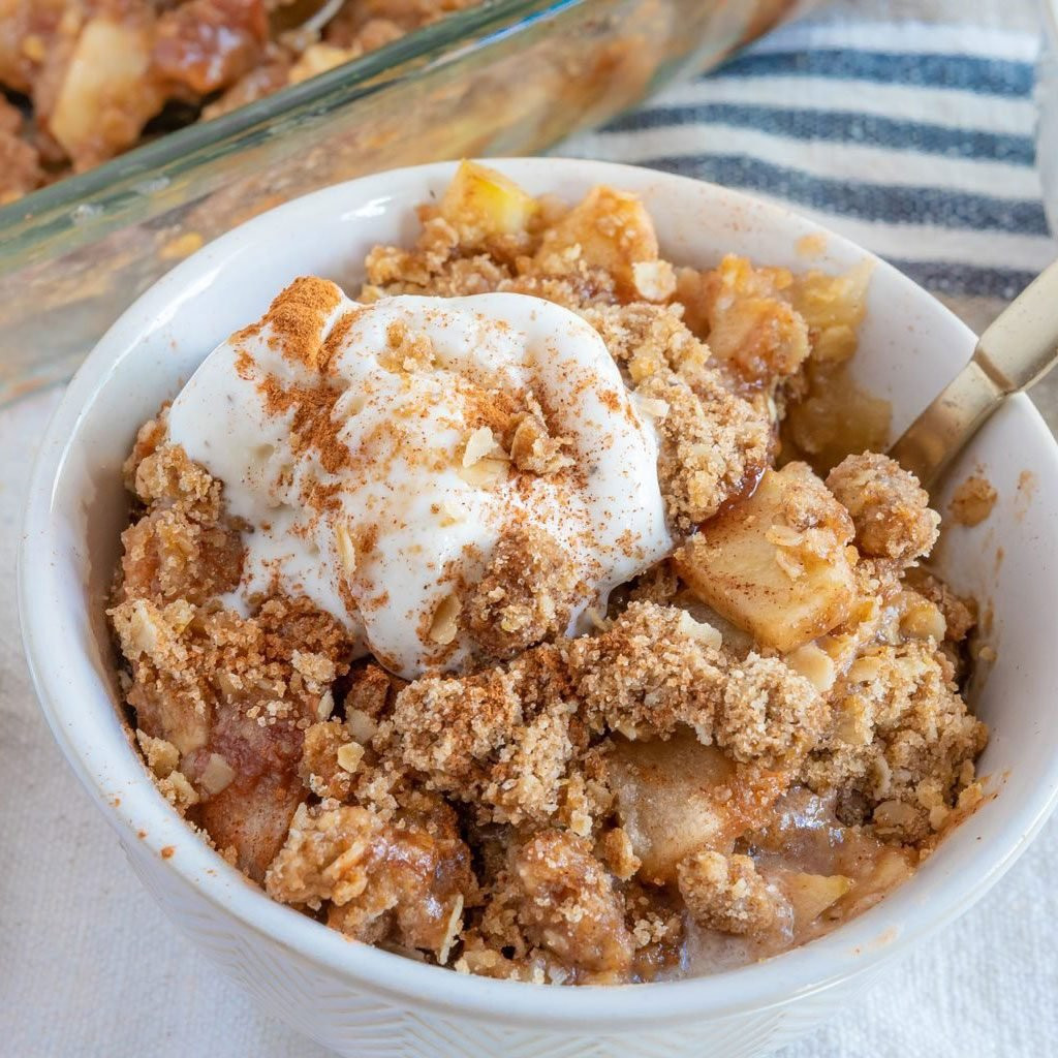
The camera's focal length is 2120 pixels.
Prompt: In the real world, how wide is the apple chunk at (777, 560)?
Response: ~1.9cm.

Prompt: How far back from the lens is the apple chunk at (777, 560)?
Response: ~25.4cm.

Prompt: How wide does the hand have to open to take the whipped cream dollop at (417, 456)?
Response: ~6.0cm.

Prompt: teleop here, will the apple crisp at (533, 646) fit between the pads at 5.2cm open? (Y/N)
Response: N.

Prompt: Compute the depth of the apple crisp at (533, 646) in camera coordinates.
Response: ~25.3cm.

